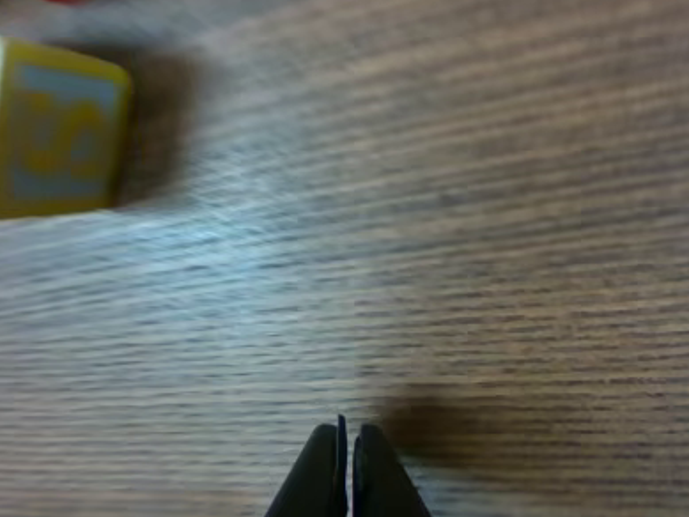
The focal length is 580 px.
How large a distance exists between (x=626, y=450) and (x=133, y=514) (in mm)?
101

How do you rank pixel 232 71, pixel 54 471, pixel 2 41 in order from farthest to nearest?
pixel 54 471 > pixel 232 71 > pixel 2 41

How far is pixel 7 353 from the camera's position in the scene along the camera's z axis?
0.445 feet

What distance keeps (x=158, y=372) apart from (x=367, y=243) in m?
0.054

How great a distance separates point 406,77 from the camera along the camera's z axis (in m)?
0.097

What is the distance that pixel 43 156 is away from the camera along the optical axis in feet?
0.326

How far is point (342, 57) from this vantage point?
0.100 metres

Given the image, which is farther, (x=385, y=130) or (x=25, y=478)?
(x=25, y=478)

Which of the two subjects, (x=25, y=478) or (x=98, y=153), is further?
(x=25, y=478)

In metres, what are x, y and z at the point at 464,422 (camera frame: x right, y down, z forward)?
(0.021, 0.028, 0.100)

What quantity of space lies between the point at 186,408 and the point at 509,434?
0.064 meters

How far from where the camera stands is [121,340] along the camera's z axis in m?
0.123

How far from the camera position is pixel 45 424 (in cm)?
13.4

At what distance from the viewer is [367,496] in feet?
0.227

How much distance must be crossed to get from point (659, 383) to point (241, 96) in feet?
0.284

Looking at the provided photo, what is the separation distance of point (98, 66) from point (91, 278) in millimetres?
46

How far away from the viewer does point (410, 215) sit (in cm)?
9.9

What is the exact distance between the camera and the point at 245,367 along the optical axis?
114 mm

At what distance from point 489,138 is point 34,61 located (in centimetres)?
7.5

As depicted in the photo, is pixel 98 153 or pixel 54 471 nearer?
pixel 98 153

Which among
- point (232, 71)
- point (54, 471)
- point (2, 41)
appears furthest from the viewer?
point (54, 471)

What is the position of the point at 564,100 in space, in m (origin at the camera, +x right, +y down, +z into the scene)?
(0.034, -0.025, 0.089)

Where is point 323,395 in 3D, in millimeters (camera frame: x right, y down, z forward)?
(-4, 26, 108)
